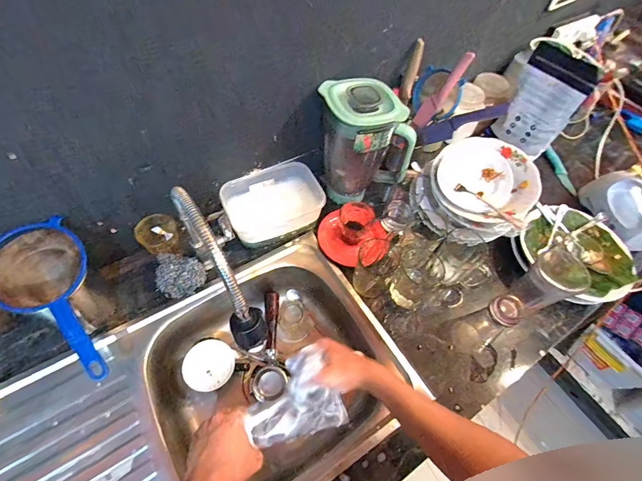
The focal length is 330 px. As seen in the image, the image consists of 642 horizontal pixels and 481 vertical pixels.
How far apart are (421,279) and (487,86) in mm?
593

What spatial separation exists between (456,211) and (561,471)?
17.60 inches

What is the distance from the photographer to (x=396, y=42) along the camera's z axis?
26.36 inches

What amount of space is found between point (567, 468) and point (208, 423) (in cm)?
50.8

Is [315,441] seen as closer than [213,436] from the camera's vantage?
No

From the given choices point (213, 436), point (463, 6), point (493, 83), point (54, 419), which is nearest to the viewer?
point (213, 436)

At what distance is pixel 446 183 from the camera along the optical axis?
70.7 centimetres

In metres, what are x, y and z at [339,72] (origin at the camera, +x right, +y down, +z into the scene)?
(0.035, -0.323, 0.640)

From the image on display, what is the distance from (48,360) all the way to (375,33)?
0.842m

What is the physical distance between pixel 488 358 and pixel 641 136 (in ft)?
3.145

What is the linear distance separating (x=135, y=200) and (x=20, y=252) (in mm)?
185

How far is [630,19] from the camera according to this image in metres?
1.145

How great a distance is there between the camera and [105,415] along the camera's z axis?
0.534 m

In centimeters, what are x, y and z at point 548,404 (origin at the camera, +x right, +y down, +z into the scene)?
(97.9, 70.4, 143.4)

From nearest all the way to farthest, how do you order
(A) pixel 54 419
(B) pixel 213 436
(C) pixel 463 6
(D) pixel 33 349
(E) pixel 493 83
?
(B) pixel 213 436 < (A) pixel 54 419 < (D) pixel 33 349 < (C) pixel 463 6 < (E) pixel 493 83

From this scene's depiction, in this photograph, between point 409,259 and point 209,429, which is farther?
point 409,259

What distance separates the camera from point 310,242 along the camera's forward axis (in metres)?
0.731

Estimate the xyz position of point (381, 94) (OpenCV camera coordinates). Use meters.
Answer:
(0.111, -0.266, 0.610)

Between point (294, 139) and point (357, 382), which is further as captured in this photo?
point (294, 139)

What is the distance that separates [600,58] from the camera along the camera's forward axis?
3.258ft

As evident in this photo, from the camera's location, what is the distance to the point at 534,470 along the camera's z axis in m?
0.493

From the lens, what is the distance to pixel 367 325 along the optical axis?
0.646 m

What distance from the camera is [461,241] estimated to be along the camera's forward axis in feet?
2.290
